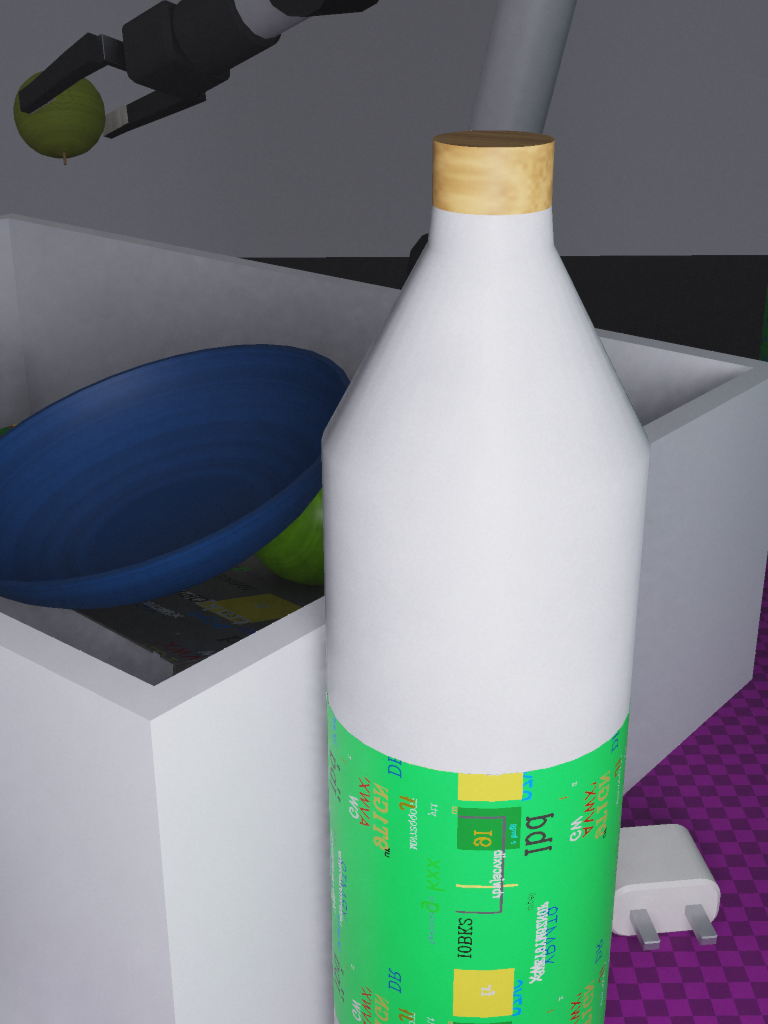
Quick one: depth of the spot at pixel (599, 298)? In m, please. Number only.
4.460
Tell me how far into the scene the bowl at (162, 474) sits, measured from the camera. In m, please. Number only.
0.629
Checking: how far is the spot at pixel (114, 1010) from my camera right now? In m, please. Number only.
0.416
